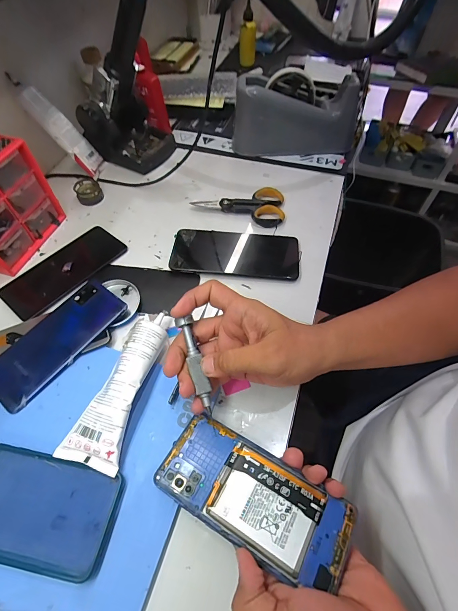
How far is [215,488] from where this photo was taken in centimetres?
26.4

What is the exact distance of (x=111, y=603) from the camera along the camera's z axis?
232 millimetres

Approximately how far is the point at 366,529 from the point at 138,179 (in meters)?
0.57

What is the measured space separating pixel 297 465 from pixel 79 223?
43.8 centimetres

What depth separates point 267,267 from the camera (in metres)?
0.41

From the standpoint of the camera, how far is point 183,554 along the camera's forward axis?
0.25 m

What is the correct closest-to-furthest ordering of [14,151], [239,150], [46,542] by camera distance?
[46,542] < [14,151] < [239,150]

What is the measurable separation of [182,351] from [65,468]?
0.479 ft

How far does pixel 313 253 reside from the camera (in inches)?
16.66

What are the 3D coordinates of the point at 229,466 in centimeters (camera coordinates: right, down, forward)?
(0.1, 14.0, 27.3)

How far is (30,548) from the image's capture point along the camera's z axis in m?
0.25

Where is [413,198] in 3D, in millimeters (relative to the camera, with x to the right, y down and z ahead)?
(807, -470, 1374)

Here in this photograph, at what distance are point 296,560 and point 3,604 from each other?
0.22 metres

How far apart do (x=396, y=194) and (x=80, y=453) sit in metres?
1.50

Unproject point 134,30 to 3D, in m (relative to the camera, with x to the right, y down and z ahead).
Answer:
(-0.125, -0.366, 0.418)

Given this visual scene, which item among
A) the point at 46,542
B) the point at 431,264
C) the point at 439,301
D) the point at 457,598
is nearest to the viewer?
the point at 457,598

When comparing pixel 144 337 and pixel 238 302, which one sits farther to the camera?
pixel 144 337

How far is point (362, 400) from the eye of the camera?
0.48 m

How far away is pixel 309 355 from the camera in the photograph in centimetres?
26.6

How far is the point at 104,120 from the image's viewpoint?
0.49m

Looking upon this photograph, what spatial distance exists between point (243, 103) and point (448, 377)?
1.621 ft

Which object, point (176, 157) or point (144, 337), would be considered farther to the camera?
point (176, 157)
